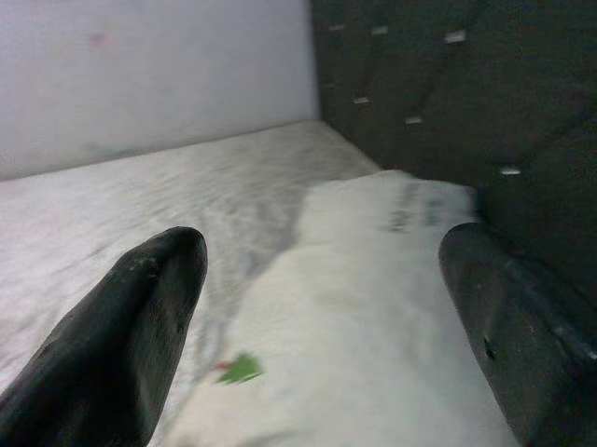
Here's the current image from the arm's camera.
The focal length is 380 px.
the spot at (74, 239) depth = 93.2 centimetres
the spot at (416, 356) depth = 36.5 centimetres
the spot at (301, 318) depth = 42.2 centimetres
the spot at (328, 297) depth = 43.2 centimetres
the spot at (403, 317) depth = 40.0 centimetres
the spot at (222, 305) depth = 68.1 centimetres
